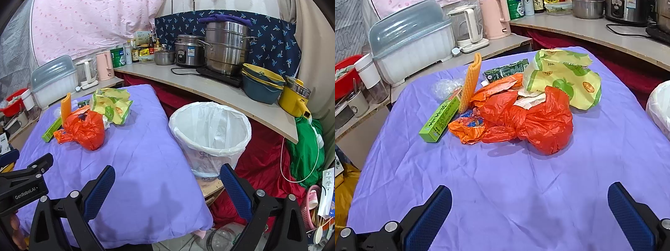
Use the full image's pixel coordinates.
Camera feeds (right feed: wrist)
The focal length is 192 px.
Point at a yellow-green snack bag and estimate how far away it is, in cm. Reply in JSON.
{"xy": [565, 76], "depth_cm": 36.5}
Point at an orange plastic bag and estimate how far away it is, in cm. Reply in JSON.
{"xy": [537, 120], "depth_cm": 29.3}
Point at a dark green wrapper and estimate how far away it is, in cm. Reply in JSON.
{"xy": [506, 72], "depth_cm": 46.2}
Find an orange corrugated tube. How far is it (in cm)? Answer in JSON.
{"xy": [472, 79], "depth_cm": 35.0}
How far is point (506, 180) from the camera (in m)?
0.29
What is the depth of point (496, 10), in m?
0.82
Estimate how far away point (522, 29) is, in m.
0.95
